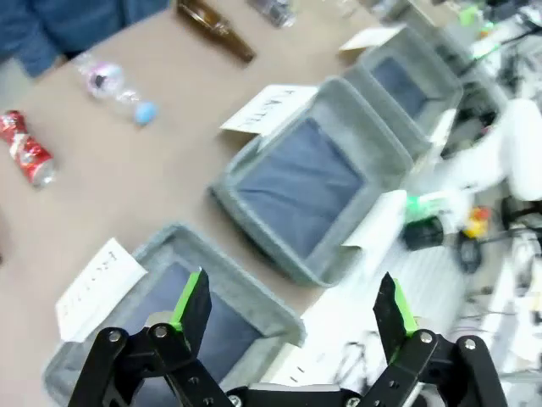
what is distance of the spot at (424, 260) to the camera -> Around 31.1 in
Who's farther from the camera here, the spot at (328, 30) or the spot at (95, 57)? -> The spot at (328, 30)
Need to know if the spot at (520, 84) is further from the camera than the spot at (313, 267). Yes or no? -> Yes
